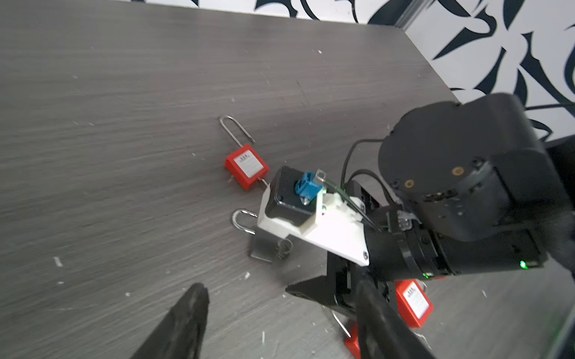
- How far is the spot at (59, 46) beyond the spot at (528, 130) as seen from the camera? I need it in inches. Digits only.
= 8.0
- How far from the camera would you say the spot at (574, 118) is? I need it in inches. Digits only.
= 22.7
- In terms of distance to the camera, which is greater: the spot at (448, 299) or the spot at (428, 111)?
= spot at (448, 299)
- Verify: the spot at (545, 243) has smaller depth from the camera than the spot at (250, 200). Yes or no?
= Yes
